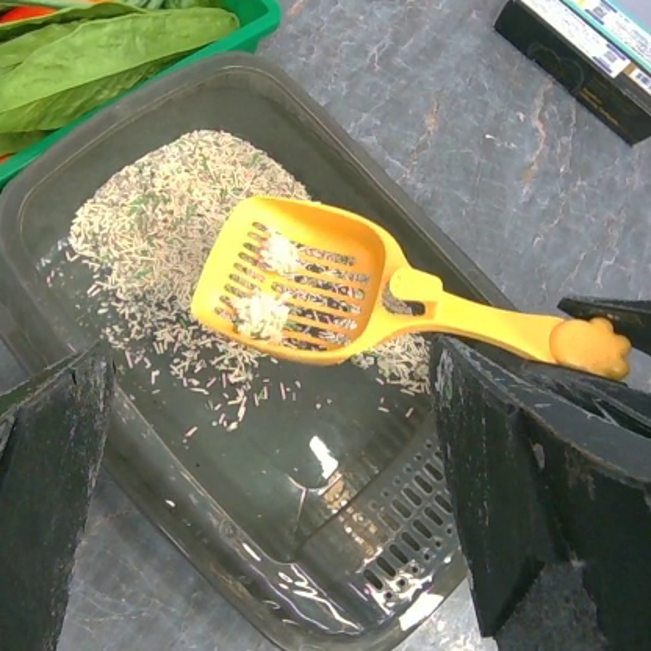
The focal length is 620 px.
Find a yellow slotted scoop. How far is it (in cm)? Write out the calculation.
Position in the image: (298, 271)
Endpoints: (212, 250), (547, 362)
Size in pixels = sqrt((547 - 212)**2 + (362 - 250)**2) = 353 px
Real size ~ 20.3 cm
Distance from the camera = focal length * real size / size in pixels = 620 * 20.3 / 353 = 35.7 cm
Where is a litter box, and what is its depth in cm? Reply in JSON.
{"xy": [334, 550], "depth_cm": 33.1}
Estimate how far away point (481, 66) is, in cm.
59.8
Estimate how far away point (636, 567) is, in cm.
6.5
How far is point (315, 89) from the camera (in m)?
0.547
